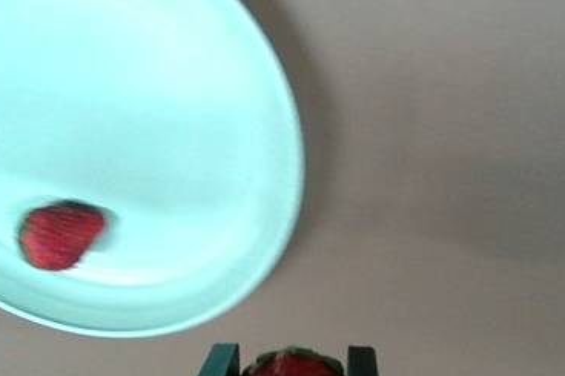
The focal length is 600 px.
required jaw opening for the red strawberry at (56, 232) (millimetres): 30
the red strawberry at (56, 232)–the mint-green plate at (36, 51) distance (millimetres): 80
